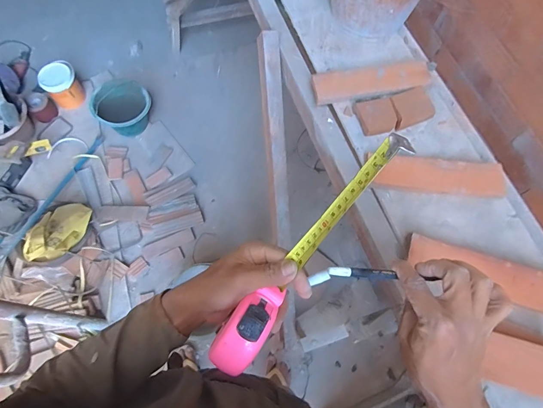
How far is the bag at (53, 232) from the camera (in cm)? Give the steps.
Opposite edges: (27, 261), (84, 204)
Real size ≈ 31.7 cm
Size in the image = √((84 - 27)² + (261 - 204)²) = 81 px
Focal length ≈ 330 px
Distance from the camera = focal length × real size / size in the image = 330 × 31.7 / 81 = 129.1 cm
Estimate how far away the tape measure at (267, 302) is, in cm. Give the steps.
Opposite edges: (399, 134), (218, 368)
Real size ≈ 27.1 cm
Size in the image = √((399 - 218)² + (368 - 134)²) = 296 px
Distance from the camera = focal length × real size / size in the image = 330 × 27.1 / 296 = 30.2 cm
